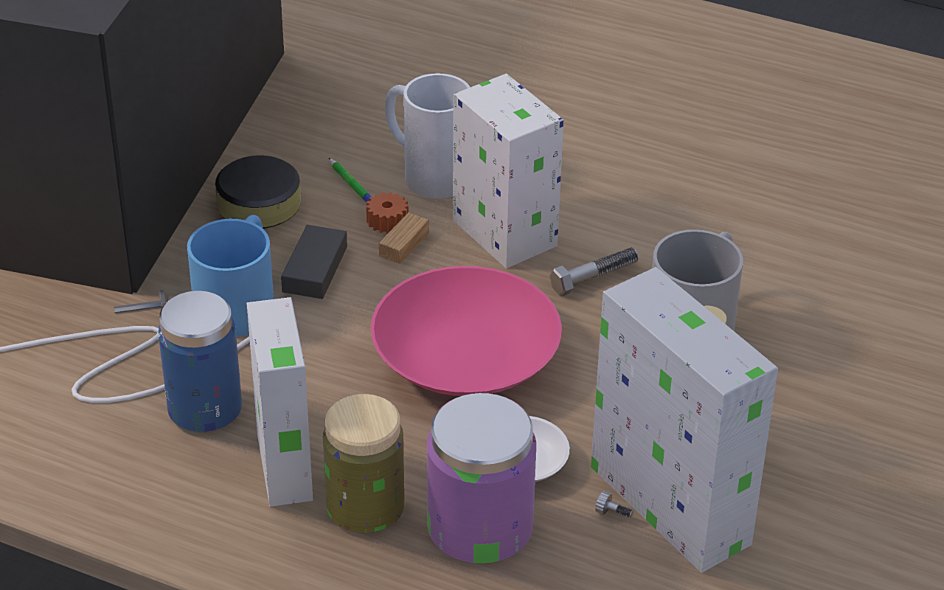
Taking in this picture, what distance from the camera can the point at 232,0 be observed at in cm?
206.1

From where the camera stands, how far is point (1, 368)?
6.102 feet

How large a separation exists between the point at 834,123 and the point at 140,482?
87.0cm

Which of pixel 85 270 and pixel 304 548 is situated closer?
pixel 304 548

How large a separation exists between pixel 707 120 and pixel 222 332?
677 millimetres

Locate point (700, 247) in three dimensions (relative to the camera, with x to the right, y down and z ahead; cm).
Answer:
(21.4, -4.5, 188.9)

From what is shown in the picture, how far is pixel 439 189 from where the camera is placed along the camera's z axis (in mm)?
2054

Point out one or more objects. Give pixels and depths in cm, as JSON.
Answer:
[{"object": "box", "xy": [681, 417], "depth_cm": 161.1}, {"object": "pen", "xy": [350, 180], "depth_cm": 207.0}]

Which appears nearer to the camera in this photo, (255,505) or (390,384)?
(255,505)

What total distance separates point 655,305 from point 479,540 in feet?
0.797

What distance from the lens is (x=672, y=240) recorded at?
1876 millimetres

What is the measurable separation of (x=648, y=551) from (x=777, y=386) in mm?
244

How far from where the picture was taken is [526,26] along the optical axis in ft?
7.574

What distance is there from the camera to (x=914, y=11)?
361.8cm

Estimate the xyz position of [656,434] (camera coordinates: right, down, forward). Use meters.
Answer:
(0.152, 0.115, 1.653)

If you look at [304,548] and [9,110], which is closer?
[304,548]

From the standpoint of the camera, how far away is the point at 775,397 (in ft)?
6.043

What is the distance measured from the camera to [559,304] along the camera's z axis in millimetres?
1937
